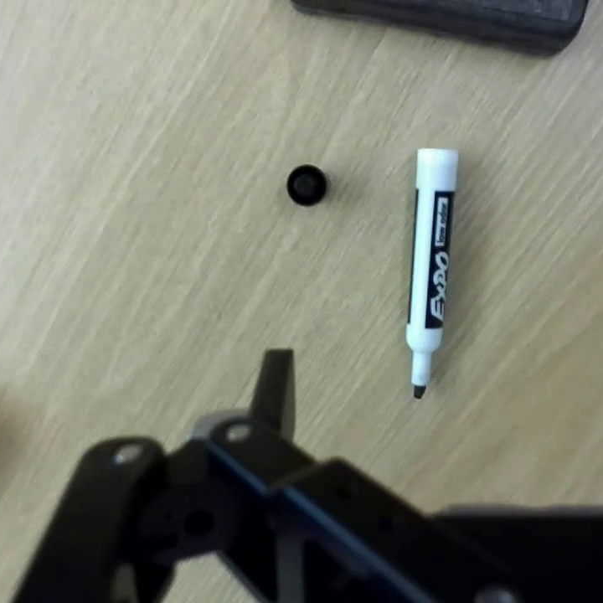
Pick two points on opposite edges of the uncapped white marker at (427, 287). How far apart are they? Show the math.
Real span ≈ 12.2 cm
Endpoints: (419, 397), (438, 149)
Apparent span = sqrt((438 - 419)^2 + (397 - 149)^2) = 249 px
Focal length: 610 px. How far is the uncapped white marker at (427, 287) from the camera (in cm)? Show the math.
Distance from the camera = focal length * real span / apparent span = 610 * 12.2 / 249 = 29.9 cm
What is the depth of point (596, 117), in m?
0.287
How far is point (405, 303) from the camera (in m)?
0.314
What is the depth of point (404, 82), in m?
0.295
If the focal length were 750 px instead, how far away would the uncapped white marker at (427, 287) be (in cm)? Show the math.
Distance from the camera = focal length * real span / apparent span = 750 * 12.2 / 249 = 36.7 cm
